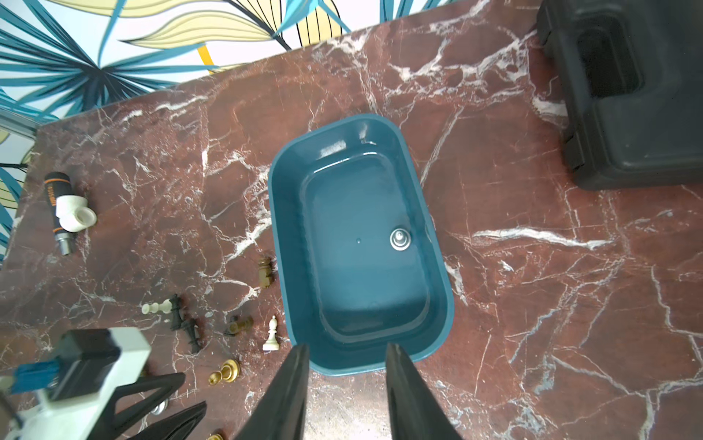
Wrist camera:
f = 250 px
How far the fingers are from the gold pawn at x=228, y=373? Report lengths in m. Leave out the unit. 0.299
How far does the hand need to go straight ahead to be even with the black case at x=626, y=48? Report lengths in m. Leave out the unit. 0.223
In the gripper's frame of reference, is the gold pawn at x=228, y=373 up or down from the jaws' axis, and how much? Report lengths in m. 0.220 down
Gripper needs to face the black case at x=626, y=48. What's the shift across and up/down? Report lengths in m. 0.273 right / 0.117 up
